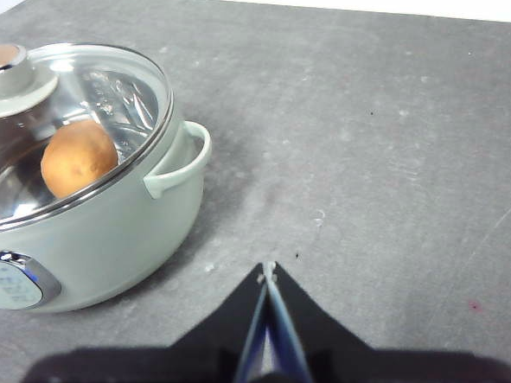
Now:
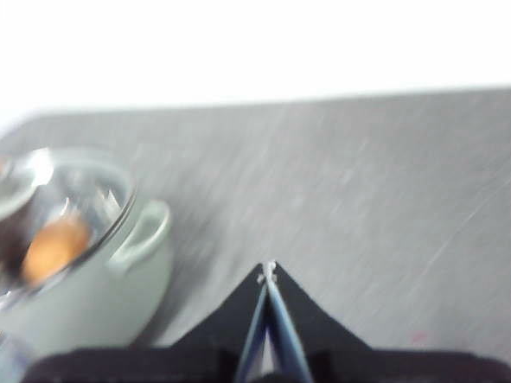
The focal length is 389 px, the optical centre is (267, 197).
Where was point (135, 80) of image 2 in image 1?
out of view
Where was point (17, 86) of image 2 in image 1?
out of view
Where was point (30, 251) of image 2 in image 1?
[46, 156]
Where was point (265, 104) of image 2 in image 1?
[314, 9]
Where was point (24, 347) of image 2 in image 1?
[39, 271]
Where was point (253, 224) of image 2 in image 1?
[293, 154]
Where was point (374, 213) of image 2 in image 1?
[435, 160]
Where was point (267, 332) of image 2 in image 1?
on the gripper
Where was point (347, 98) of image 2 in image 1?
[412, 14]
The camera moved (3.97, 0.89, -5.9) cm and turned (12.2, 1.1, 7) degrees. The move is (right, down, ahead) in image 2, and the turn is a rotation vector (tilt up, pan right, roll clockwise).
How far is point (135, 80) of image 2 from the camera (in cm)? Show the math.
Same point in image 1: out of view, so can't triangulate
Estimated depth ≈ 90.4 cm
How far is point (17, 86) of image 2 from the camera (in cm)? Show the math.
Same point in image 1: out of view, so can't triangulate
Estimated depth ≈ 99.7 cm
